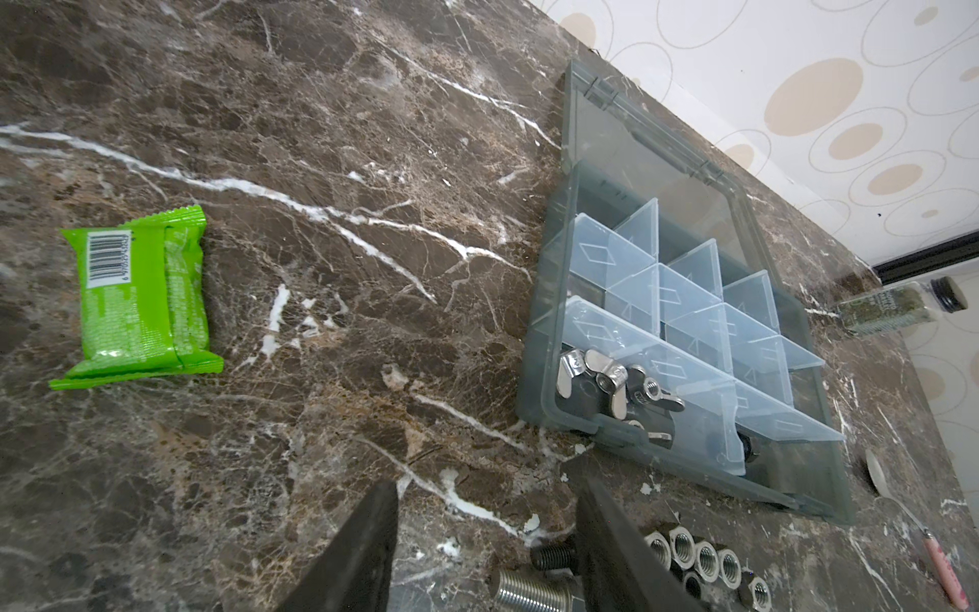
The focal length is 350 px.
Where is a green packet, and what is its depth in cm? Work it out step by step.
Pixel: (144, 320)
Edges: (118, 226), (137, 378)
Apparent span = √((137 − 118)² + (378 − 226)²) = 153 px
Real span ≈ 6.6 cm
Depth = focal length × real span / apparent span = 350 × 6.6 / 153 = 15.1 cm
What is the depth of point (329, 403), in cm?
18.8
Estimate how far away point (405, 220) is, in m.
0.25
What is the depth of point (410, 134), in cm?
27.6
